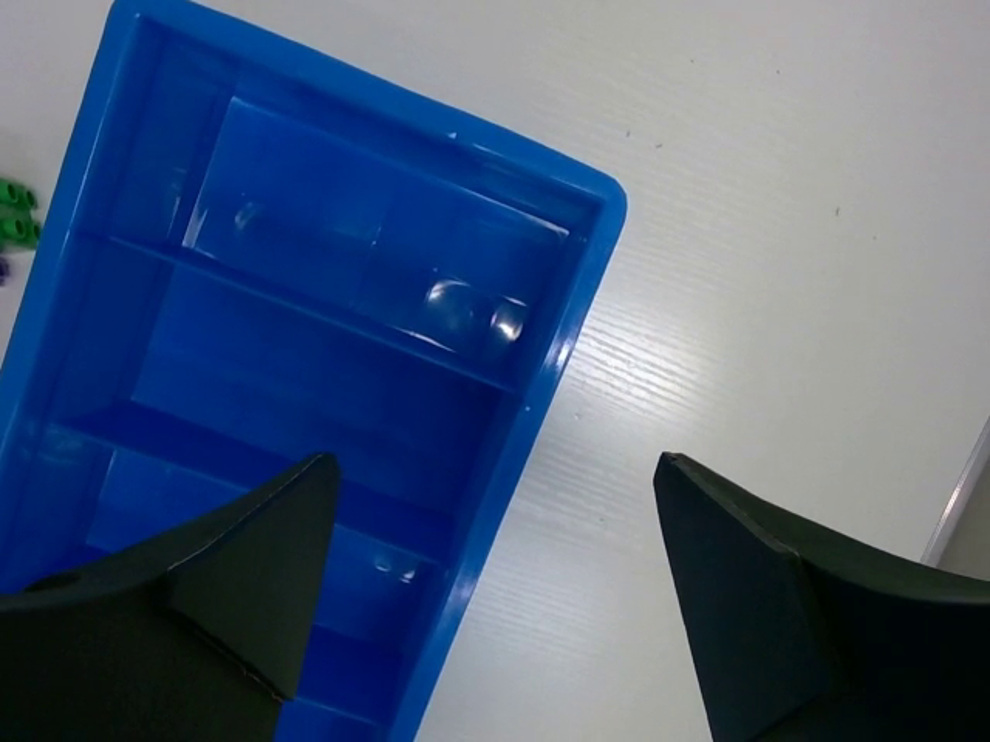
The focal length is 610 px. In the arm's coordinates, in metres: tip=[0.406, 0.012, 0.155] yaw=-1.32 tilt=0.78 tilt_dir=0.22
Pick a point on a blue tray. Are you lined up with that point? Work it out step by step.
Blue tray: pixel (300, 258)
Going straight down, the gripper lands at: (488, 395)
Offset right in the picture ≈ -0.093 m
Offset up in the picture ≈ 0.069 m
Picture right, in the arm's axes = (cos(yaw), sin(yaw)) = (cos(-1.32), sin(-1.32)) = (0.248, -0.969)
Picture up, in the arm's axes = (-sin(yaw), cos(yaw)) = (0.969, 0.248)
Move = offset right * picture right + offset up * picture up = -0.093 * (0.248, -0.969) + 0.069 * (0.969, 0.248) = (0.044, 0.107) m
New position = tip + move = (0.406, 0.012) + (0.044, 0.107) = (0.450, 0.119) m
Distance to move = sqrt(0.044^2 + 0.107^2) = 0.116 m
Lined up (within 0.02 m)? 0.116 >= 0.02, so no
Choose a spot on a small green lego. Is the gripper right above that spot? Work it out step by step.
Small green lego: pixel (19, 224)
Going straight down, the gripper lands at: (488, 395)
Offset right in the picture ≈ -0.227 m
Offset up in the picture ≈ 0.086 m
Picture right, in the arm's axes = (cos(yaw), sin(yaw)) = (cos(-1.32), sin(-1.32)) = (0.248, -0.969)
Picture up, in the arm's axes = (-sin(yaw), cos(yaw)) = (0.969, 0.248)
Move = offset right * picture right + offset up * picture up = -0.227 * (0.248, -0.969) + 0.086 * (0.969, 0.248) = (0.027, 0.241) m
New position = tip + move = (0.406, 0.012) + (0.027, 0.241) = (0.433, 0.253) m
Distance to move = sqrt(0.027^2 + 0.241^2) = 0.243 m
Lined up (within 0.02 m)? 0.243 >= 0.02, so no
